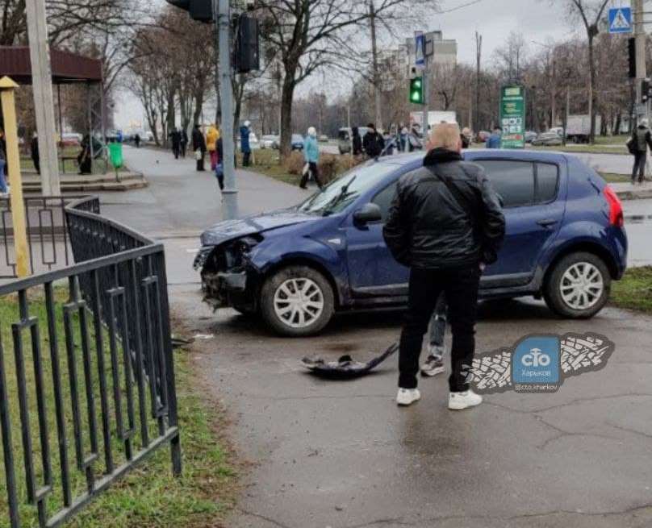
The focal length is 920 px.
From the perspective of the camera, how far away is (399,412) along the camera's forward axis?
18.8 ft

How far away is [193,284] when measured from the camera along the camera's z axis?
1176 cm

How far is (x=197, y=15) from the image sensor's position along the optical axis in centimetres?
1141

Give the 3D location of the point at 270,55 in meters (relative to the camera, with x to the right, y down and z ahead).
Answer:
(-2.46, -9.32, 41.00)

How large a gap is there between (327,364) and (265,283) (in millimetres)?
1609

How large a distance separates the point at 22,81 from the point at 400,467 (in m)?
27.8

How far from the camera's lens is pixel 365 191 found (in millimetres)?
8477

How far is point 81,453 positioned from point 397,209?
102 inches

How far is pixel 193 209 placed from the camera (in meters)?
22.4

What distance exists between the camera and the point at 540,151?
941 cm

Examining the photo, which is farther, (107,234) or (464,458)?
(107,234)

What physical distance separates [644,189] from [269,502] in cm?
2247

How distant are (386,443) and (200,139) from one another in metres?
33.0

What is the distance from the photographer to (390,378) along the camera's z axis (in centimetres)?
662

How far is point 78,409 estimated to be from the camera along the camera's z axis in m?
3.81

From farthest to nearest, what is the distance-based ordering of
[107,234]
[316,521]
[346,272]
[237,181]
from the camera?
[237,181] > [346,272] > [107,234] > [316,521]

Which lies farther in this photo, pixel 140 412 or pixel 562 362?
pixel 562 362

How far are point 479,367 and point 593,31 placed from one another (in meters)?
63.5

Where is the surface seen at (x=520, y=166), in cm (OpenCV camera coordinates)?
(185, -93, 876)

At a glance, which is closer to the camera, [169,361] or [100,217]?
[169,361]

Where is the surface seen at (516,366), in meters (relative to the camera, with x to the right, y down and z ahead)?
(1.36, 0.73, 6.59)

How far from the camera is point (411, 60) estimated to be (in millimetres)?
22125

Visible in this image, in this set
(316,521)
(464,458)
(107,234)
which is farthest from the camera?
(107,234)
